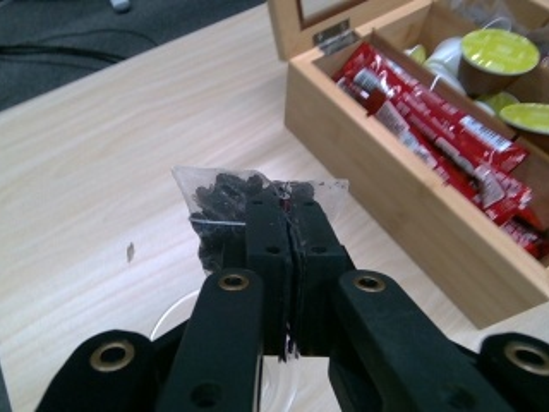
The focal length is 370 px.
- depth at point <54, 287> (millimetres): 273
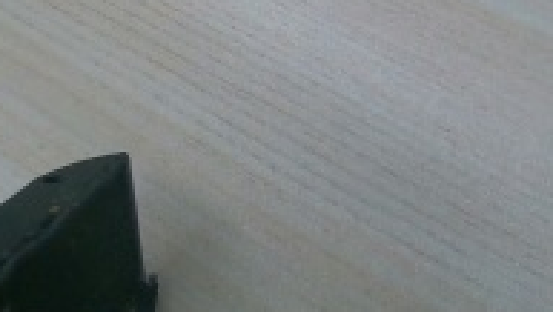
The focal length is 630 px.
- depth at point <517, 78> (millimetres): 112
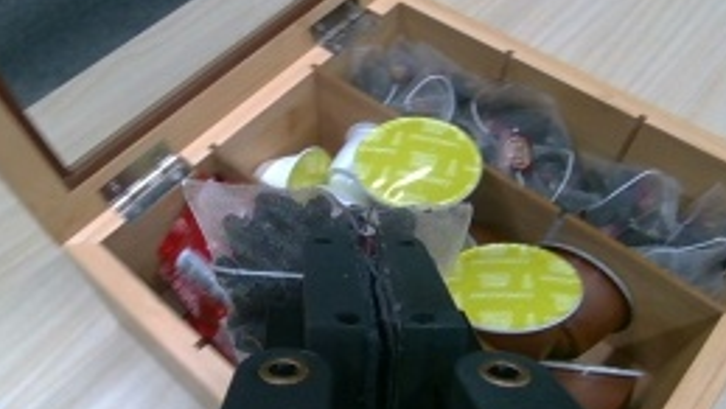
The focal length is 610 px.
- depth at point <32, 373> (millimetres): 292
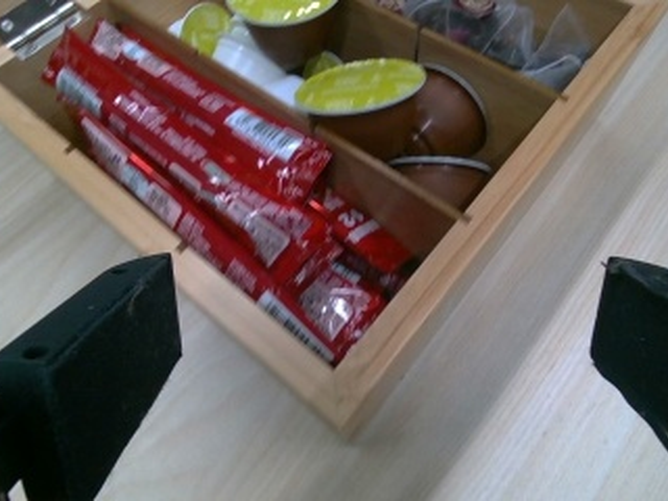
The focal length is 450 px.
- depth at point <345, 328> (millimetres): 169
